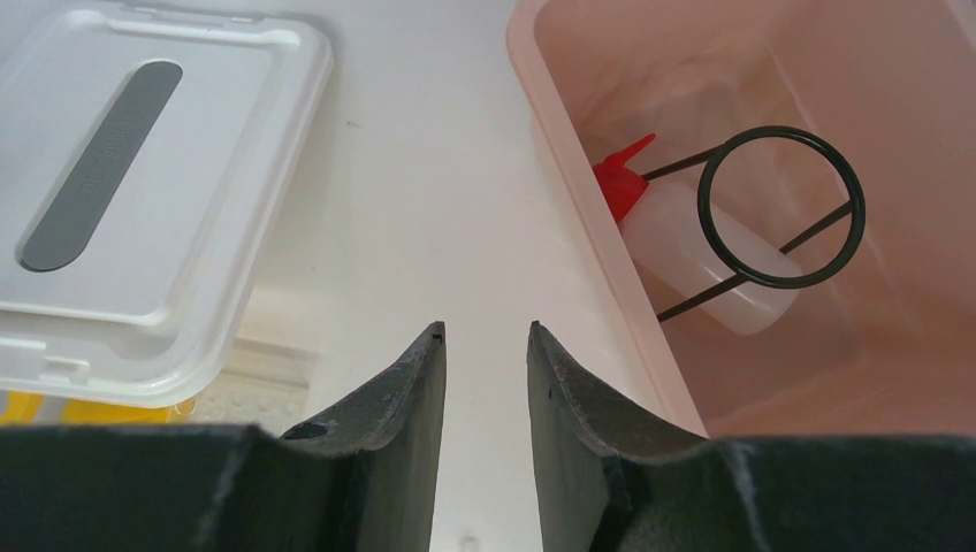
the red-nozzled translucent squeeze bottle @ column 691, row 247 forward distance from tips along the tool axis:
12.9 cm
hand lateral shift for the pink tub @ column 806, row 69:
21.1 cm to the right
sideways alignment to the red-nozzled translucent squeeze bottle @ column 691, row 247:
12.7 cm to the right
